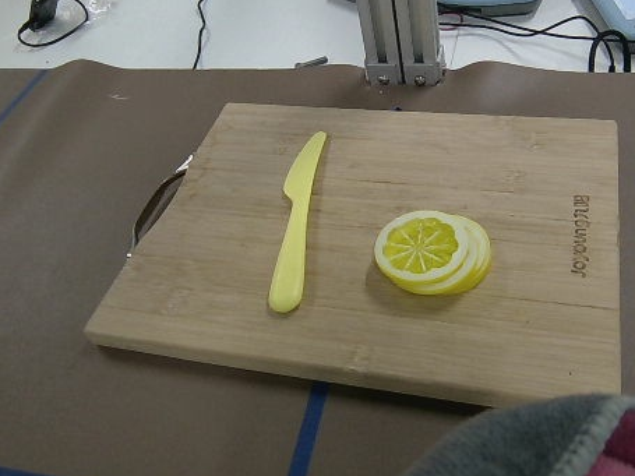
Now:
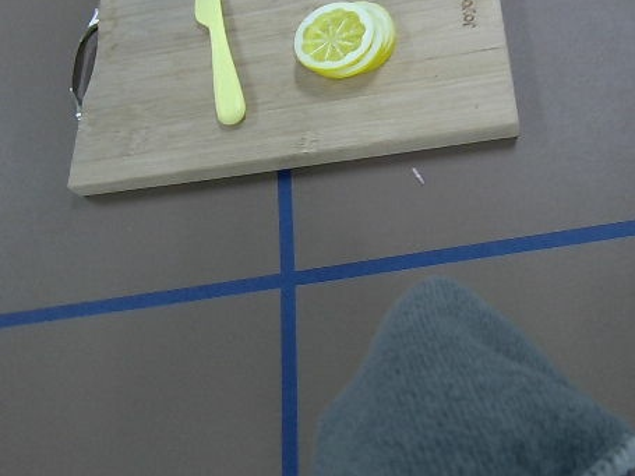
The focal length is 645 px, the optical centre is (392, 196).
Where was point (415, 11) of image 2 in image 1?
[517, 242]
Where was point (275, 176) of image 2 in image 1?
[310, 387]
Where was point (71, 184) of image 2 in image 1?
[89, 329]
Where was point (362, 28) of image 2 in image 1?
[454, 245]
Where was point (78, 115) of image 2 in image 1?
[129, 255]
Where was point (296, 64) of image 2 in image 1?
[371, 265]
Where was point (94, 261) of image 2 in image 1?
[74, 427]
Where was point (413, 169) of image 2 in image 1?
hidden
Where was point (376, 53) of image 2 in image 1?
[463, 277]
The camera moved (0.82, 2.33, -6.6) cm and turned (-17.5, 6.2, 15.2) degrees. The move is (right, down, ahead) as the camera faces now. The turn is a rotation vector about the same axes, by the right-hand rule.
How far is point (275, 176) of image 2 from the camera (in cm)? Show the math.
In image 1: (310, 387)
Lens distortion: small
With the camera's turn undone = (310, 387) rotated by (17.5, -6.2, -15.2) degrees = (270, 211)
Disparity in y = 211 − 176 = 35 px
Pixels from centre = 211 − 196 = 15 px
Depth = (focal length × move down − pixels from centre × move ahead) / disparity = (645 × 2.33 − 15 × (-6.6)) / 35 = (1502.85 − (-99)) / 35 = 1601.85 / 35 = 45.8 cm
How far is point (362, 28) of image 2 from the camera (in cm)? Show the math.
In image 1: (454, 245)
Lens distortion: small
With the camera's turn undone = (454, 245) rotated by (17.5, -6.2, -15.2) degrees = (369, 38)
Disparity in y = 38 − 28 = 10 px
Pixels from centre = 38 − 196 = -158 px
Depth = (focal length × move down − pixels from centre × move ahead) / disparity = (645 × 2.33 − (-158) × (-6.6)) / 10 = (1502.85 − 1042.8) / 10 = 460.05 / 10 = 46.0 cm
